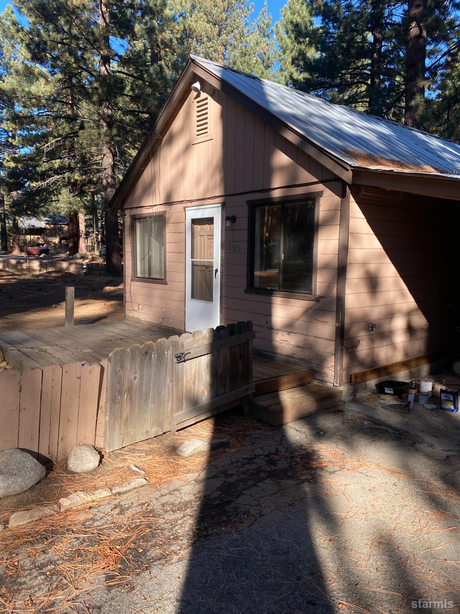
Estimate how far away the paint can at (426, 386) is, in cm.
618.0
